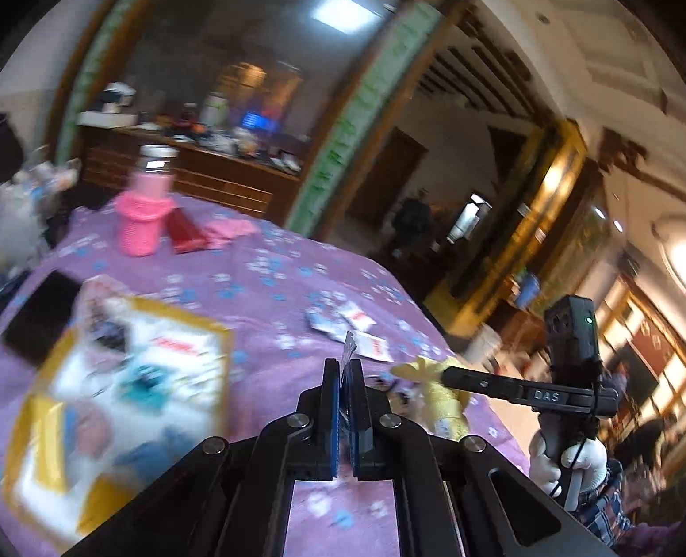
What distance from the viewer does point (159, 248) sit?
1.383 ft

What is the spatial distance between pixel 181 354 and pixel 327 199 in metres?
1.384

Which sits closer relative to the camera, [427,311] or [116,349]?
[116,349]

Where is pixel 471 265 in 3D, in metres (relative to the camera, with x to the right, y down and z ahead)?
(1.154, -0.125, 2.246)

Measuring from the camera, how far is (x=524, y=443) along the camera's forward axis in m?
1.658

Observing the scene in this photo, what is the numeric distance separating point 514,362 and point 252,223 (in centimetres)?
379.6

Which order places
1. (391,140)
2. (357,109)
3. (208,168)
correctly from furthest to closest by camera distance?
(391,140)
(357,109)
(208,168)

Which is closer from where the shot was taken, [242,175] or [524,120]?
[242,175]

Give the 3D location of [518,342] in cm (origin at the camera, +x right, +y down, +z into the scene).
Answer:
(217.5, 75.5, 278.9)

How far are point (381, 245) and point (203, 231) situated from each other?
4028mm

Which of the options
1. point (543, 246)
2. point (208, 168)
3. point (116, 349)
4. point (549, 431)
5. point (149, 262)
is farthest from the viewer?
point (543, 246)

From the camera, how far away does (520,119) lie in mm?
2657

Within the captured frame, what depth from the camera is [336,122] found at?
1143mm

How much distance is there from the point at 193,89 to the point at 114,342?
4.448 ft

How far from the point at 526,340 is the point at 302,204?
12.005ft

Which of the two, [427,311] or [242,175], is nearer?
[242,175]

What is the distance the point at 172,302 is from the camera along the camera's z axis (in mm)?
337

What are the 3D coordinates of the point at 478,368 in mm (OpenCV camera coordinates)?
(1426, 924, 2471)

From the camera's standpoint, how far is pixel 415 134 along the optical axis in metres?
4.202

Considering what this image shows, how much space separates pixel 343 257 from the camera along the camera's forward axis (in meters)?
0.842

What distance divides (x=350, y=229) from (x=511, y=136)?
3067 millimetres

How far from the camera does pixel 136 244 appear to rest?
35.4 centimetres

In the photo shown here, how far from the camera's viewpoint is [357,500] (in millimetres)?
222
